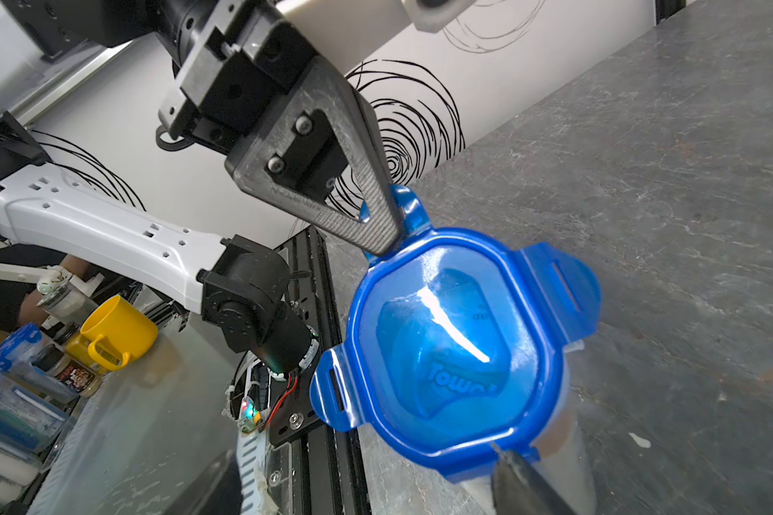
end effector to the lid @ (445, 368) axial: 3.6 cm
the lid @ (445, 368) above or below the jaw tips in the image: above
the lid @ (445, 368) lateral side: right
